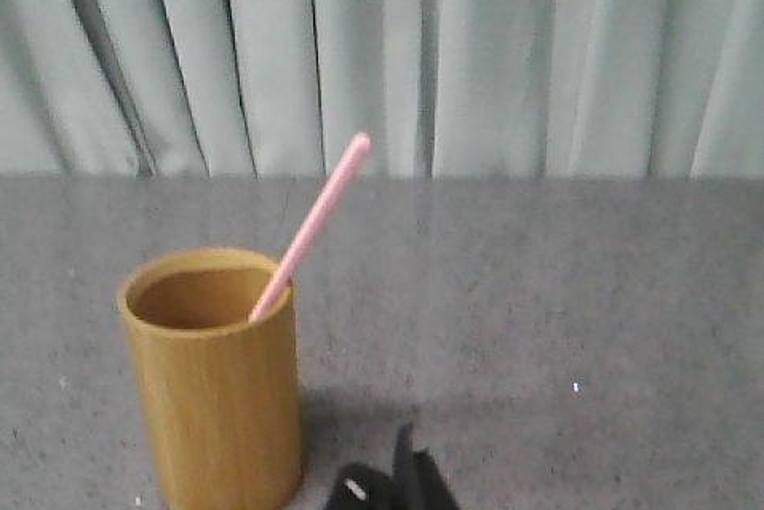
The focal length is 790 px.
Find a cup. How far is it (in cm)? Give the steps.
Position in the image: (216, 374)
Endpoints: (143, 404), (296, 369)
Size in pixels = √((296 − 143)² + (404 − 369)²) = 157 px
Physical size ≈ 7.5 cm
Depth = focal length × physical size / size in pixels = 790 × 7.5 / 157 = 37.7 cm
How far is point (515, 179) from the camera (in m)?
0.786
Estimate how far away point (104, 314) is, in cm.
59.1
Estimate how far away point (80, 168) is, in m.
0.810
